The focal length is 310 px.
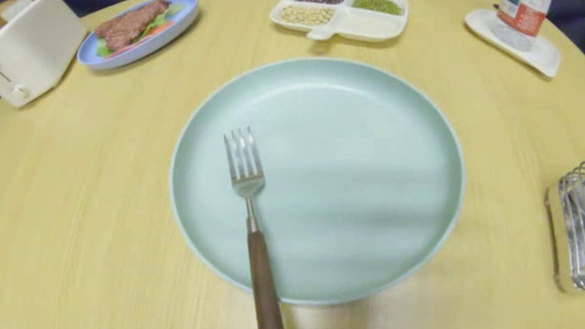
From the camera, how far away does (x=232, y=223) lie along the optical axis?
0.658 feet

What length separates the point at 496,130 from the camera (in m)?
0.234

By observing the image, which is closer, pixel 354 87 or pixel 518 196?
pixel 518 196

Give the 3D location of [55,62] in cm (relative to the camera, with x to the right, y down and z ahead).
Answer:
(-36.4, -21.2, 34.9)

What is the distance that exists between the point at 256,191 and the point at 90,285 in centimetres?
16.5

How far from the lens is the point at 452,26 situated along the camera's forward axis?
33.7 cm

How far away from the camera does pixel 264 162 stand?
229mm

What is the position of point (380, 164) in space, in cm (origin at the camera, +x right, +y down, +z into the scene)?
(6.4, -0.2, 21.7)

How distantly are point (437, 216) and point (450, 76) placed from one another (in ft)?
0.626

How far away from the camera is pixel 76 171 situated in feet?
0.859

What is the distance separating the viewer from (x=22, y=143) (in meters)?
0.316

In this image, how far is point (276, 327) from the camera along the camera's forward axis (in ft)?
0.419

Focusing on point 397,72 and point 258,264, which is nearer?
point 258,264

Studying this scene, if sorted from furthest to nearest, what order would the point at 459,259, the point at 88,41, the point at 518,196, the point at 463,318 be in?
the point at 88,41
the point at 518,196
the point at 459,259
the point at 463,318

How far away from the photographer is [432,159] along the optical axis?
0.684ft

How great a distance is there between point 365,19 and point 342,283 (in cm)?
33.4

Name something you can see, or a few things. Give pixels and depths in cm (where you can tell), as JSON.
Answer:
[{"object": "round wooden table", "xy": [64, 244], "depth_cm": 21.4}, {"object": "pale green plate", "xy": [386, 149], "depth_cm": 22.2}, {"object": "white tray", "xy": [541, 57]}, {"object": "fork", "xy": [258, 263], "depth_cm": 16.1}, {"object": "white toaster", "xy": [26, 50]}]

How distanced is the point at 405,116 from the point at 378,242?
0.390 feet
